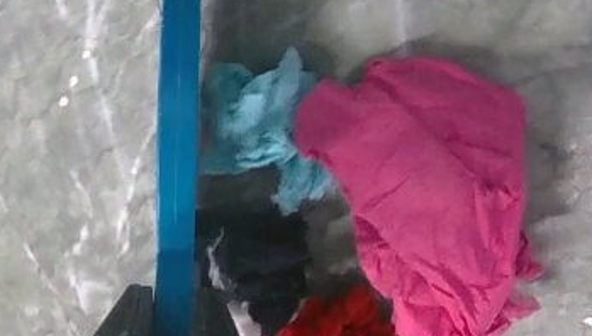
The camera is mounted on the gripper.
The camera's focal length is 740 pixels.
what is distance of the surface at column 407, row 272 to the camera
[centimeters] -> Around 17.6 cm
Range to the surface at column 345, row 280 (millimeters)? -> Around 225 mm
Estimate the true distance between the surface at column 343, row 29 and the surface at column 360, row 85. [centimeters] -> Around 2.3 cm
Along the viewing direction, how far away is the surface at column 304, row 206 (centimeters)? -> Around 22.2 cm
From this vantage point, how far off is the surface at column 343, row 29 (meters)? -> Around 0.194 m
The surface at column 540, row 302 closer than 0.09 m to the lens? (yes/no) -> No
